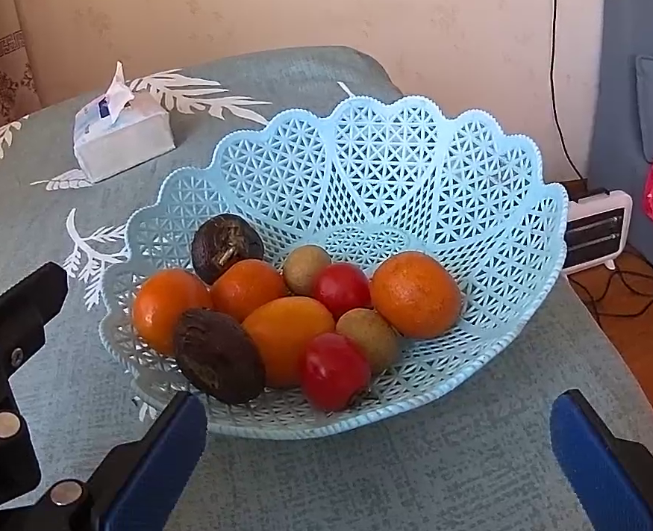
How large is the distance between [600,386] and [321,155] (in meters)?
0.21

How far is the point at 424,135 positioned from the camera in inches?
10.13

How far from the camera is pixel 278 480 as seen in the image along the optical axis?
0.545 feet

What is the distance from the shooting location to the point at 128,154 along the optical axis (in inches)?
15.44

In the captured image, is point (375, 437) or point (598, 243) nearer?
point (375, 437)

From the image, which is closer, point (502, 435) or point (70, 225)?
point (502, 435)

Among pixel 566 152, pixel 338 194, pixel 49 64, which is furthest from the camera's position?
pixel 566 152

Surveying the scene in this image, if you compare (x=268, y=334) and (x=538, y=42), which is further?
(x=538, y=42)

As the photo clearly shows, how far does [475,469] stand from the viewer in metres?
0.15

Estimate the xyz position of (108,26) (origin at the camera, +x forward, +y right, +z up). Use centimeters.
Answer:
(99.6, -58.8, 62.2)

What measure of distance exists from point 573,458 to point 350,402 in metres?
0.09

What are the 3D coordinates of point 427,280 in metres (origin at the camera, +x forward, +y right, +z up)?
(0.179, 0.040, -0.006)

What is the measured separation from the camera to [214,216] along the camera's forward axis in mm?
270

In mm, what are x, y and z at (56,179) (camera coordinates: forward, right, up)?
(414, -283, 89)

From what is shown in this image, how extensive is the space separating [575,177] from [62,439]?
166.8cm

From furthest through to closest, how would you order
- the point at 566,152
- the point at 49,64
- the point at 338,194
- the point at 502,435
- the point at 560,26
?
the point at 566,152
the point at 560,26
the point at 49,64
the point at 338,194
the point at 502,435

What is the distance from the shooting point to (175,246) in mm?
250

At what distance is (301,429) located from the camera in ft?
0.44

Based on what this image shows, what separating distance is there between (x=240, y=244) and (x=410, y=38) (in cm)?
112.0

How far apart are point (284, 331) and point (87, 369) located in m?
0.13

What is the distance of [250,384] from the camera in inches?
6.44

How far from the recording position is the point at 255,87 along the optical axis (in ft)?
1.66

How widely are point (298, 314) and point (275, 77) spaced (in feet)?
1.35
